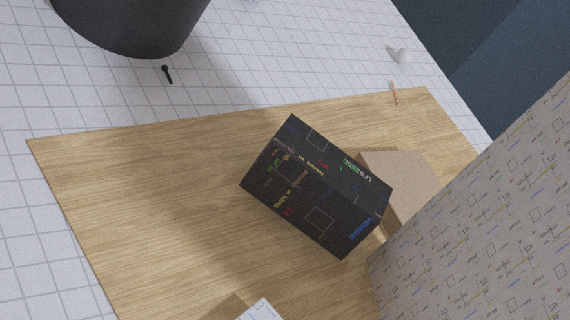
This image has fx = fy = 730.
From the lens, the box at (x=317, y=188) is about 27.4in away.
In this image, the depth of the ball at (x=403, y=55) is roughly 41.7in.
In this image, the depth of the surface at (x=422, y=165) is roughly 34.8in.
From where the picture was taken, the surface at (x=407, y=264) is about 27.5in away.
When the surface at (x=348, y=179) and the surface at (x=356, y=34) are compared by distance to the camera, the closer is the surface at (x=348, y=179).
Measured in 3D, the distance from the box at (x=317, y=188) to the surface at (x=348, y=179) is 1.4in.
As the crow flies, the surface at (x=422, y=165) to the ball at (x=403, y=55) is 9.3in.
